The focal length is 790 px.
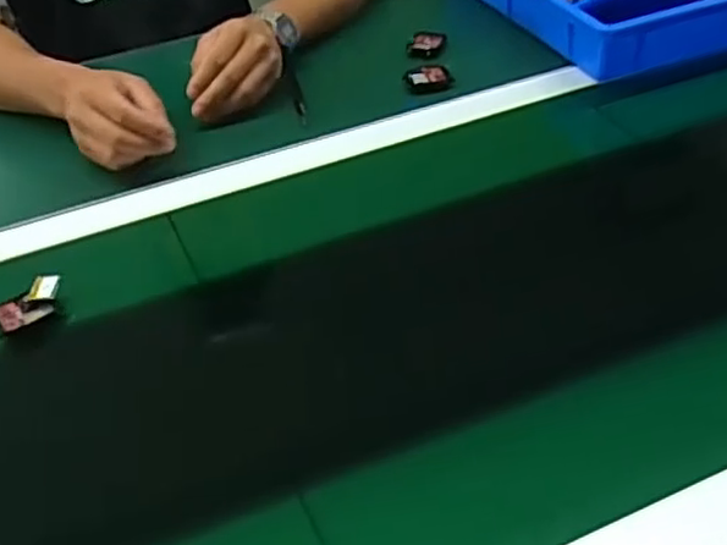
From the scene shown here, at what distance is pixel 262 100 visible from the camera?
770 millimetres

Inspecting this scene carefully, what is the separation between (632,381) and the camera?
0.56 meters

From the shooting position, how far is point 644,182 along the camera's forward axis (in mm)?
680

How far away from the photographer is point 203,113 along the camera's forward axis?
0.75 meters

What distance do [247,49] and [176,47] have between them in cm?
22.5

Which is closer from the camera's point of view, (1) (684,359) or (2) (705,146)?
(1) (684,359)

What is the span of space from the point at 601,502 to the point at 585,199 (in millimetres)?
325

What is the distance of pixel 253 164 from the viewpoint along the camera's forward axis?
710mm

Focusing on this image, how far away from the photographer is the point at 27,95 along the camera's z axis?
84.6 cm

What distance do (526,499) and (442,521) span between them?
0.06m

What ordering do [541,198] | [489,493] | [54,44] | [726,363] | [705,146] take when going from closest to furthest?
[489,493] < [726,363] < [705,146] < [541,198] < [54,44]

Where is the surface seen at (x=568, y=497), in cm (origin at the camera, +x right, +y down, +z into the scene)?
(12.2, 13.4, 46.8)

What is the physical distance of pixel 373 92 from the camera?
786mm

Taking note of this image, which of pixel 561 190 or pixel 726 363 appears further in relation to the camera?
pixel 561 190

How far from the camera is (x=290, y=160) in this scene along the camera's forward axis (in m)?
0.71

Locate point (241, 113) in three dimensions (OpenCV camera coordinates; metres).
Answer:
(-0.118, -0.155, 0.762)

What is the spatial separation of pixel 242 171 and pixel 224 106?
8.1 centimetres

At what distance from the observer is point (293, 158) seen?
2.332 feet

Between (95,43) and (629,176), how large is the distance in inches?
26.02

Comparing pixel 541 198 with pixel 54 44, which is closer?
pixel 541 198

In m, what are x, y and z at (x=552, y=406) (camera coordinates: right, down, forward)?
(0.134, 0.095, 0.558)

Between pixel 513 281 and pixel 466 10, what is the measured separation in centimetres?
38.6

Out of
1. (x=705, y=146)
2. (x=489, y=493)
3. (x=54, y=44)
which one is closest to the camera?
(x=489, y=493)
